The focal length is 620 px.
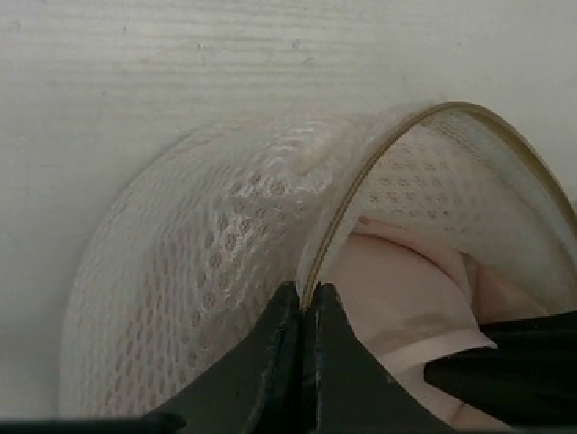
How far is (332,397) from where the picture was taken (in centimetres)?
8.1

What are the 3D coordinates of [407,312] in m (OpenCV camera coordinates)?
(0.033, 0.026, 0.168)

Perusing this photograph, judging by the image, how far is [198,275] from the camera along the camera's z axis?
15.8 cm

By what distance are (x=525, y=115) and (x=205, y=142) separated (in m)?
0.16

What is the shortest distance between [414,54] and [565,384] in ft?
0.51

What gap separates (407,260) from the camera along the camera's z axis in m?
0.17

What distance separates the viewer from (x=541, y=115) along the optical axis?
28.4 centimetres

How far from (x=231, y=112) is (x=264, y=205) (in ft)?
0.28

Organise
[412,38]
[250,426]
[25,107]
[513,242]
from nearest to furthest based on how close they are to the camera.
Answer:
[250,426] < [513,242] < [25,107] < [412,38]

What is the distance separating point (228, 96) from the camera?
0.23 m

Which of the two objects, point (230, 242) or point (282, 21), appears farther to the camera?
point (282, 21)

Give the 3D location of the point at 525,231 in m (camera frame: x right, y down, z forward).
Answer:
(0.072, 0.005, 0.180)

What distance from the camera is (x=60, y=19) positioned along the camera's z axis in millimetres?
205

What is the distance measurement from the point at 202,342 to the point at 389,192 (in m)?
0.06

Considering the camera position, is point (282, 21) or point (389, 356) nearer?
point (389, 356)

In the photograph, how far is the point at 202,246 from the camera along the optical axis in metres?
0.16

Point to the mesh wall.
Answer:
[202,238]

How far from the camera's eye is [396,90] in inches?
9.97
